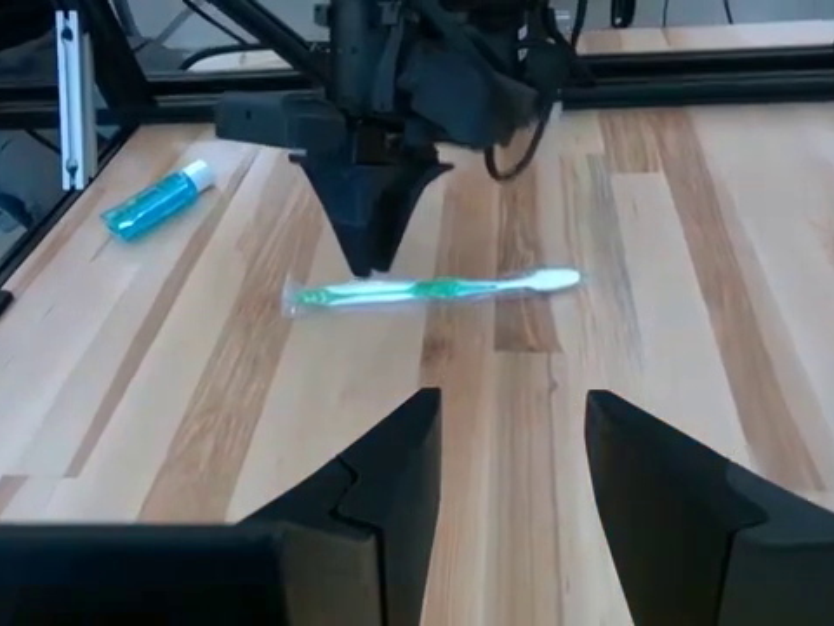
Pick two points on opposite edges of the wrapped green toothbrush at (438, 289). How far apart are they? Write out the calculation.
Actual size: about 20.1 cm
Opposite edges: (281, 298), (580, 282)
Size in the image = sqrt((580 - 281)^2 + (298 - 282)^2) = 299 px
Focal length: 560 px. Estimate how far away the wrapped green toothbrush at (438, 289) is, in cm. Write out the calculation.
Depth = focal length * actual size / size in the image = 560 * 20.1 / 299 = 37.6 cm
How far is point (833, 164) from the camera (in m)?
0.44
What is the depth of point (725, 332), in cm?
33.7
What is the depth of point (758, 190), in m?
0.43
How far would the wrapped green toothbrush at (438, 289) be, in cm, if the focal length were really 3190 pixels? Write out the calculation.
Depth = focal length * actual size / size in the image = 3190 * 20.1 / 299 = 214.4 cm
